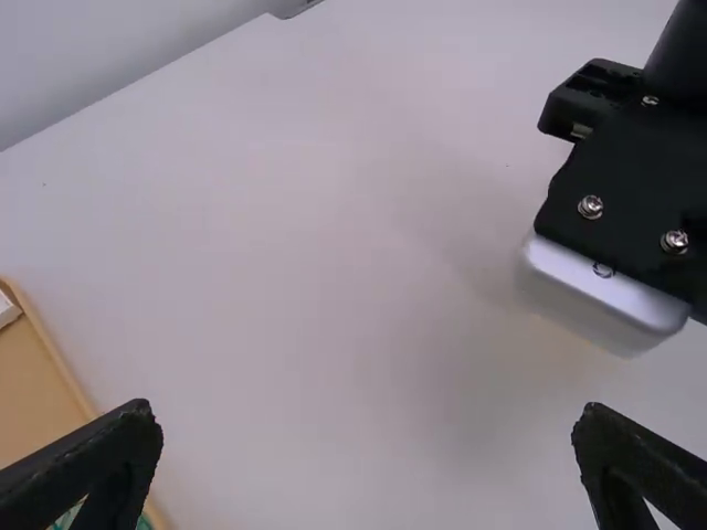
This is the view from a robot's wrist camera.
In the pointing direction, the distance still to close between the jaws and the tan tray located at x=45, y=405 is 113 millimetres.
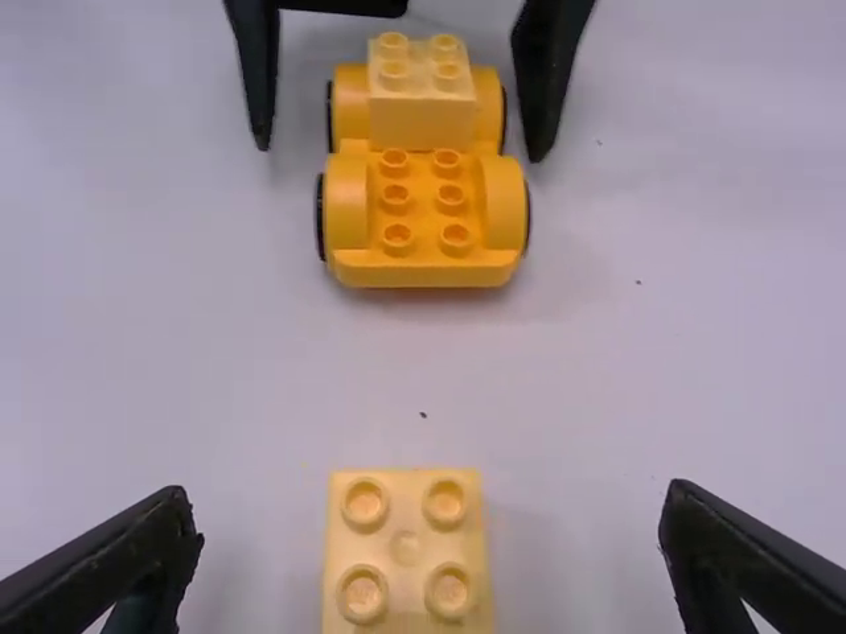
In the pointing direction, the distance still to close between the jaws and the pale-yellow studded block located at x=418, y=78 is 104 millimetres.
